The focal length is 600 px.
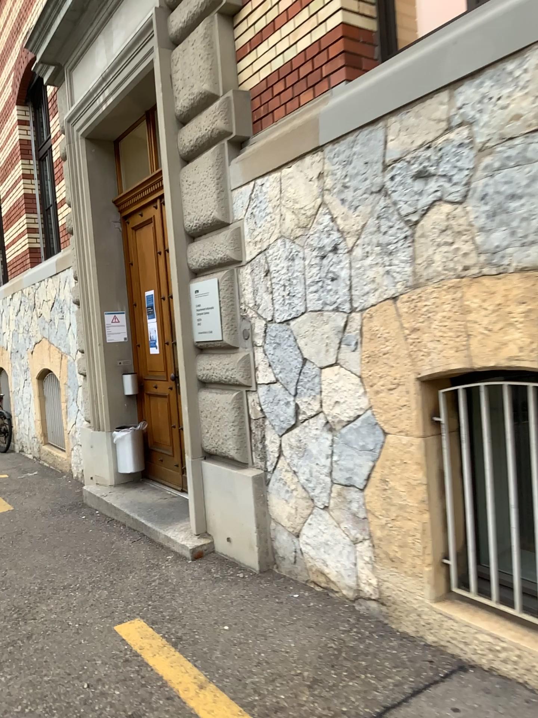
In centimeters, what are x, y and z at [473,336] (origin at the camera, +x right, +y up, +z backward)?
(81, 6, -234)

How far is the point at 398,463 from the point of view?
8.95 feet

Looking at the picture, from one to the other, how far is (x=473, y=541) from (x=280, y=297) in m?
1.61

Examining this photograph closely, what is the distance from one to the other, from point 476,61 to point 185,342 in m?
2.49

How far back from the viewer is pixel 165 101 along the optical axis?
13.4ft

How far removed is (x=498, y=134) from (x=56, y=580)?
144 inches

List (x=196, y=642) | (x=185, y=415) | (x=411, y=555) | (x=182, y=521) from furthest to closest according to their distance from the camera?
(x=182, y=521) → (x=185, y=415) → (x=196, y=642) → (x=411, y=555)

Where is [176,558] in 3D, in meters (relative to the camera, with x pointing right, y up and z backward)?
(-0.63, -1.43, -4.12)

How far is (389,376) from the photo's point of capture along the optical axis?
8.95 ft

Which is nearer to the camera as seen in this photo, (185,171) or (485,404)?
(485,404)

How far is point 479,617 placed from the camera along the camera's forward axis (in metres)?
2.47

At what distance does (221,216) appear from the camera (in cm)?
381

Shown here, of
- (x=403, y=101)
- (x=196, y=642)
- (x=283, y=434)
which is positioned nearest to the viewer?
(x=403, y=101)

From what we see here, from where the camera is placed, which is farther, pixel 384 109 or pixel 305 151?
pixel 305 151

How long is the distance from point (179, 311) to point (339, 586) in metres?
2.00

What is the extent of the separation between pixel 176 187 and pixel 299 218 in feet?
3.81

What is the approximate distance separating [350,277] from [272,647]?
1779 mm

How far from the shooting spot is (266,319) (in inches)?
139

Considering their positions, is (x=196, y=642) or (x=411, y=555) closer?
(x=411, y=555)

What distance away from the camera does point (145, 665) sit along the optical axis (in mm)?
2736

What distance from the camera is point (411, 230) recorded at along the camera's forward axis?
255cm

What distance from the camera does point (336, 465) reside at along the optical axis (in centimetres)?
310

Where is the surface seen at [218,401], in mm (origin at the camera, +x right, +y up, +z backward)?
(-330, -334, -4000)
